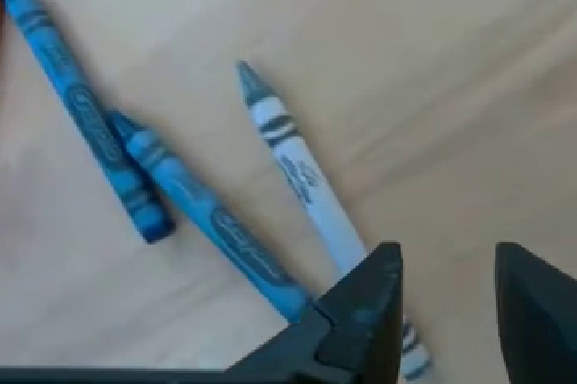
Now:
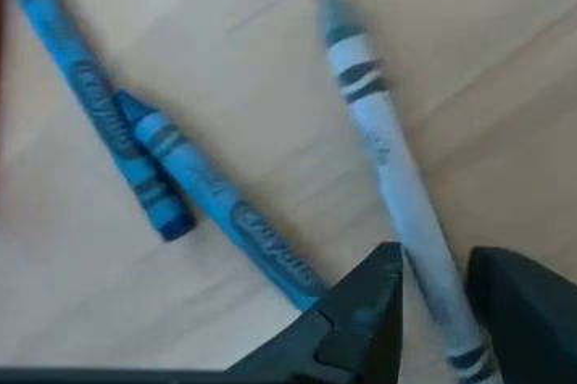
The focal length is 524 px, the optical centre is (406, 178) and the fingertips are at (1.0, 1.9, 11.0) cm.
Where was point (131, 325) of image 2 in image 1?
[108, 320]
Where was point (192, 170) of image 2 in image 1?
[177, 179]
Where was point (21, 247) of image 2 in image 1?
out of view
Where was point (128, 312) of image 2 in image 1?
[105, 308]
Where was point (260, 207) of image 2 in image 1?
[237, 212]
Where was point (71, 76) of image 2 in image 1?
[66, 97]
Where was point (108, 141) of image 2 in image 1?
[99, 153]
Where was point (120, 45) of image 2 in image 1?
[113, 72]
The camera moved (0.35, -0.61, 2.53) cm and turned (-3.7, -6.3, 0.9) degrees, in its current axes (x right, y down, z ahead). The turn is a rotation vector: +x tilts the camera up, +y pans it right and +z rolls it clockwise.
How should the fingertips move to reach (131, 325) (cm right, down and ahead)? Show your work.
In image 1: (108, 320)
Lens distortion: small
With the camera's turn undone = (108, 320) rotated by (3.7, 6.3, -0.9) degrees = (186, 282)
Disparity in x = 186 - 131 = 55 px
Pixels from centre = 186 - 406 = -220 px
Depth = (focal length * move right - pixels from centre * move ahead) / disparity = (524 * 0.35 - (-220) * 2.53) / 55 = (183.4 - (-556.6)) / 55 = 740 / 55 = 13.5 cm
Right of the camera = (x - centre x) * depth / focal length = (131 - 406) * 13.5 / 524 = -7.1 cm
Down from the camera = (y - centre y) * depth / focal length = (325 - 178) * 13.5 / 524 = 3.8 cm
From the fingertips = (right, down, depth) - fingertips = (-7.1, 3.8, 13.5) - (1.0, 1.9, 11.0) = (-8.1, 1.9, 2.5) cm
If I closed now, would that point be between the fingertips? no
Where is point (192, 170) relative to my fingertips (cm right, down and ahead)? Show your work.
In image 1: (177, 179)
Lens distortion: small
With the camera's turn undone = (177, 179) rotated by (3.7, 6.3, -0.9) degrees = (242, 149)
Disparity in x = 242 - 192 = 50 px
Pixels from centre = 242 - 406 = -164 px
Depth = (focal length * move right - pixels from centre * move ahead) / disparity = (524 * 0.35 - (-164) * 2.53) / 50 = (183.4 - (-414.92)) / 50 = 598.32 / 50 = 12.0 cm
Right of the camera = (x - centre x) * depth / focal length = (192 - 406) * 12.0 / 524 = -4.9 cm
Down from the camera = (y - centre y) * depth / focal length = (170 - 178) * 12.0 / 524 = -0.2 cm
From the fingertips = (right, down, depth) - fingertips = (-4.9, -0.2, 12.0) - (1.0, 1.9, 11.0) = (-5.9, -2.1, 1.0) cm
If I closed now, would that point be between the fingertips? no
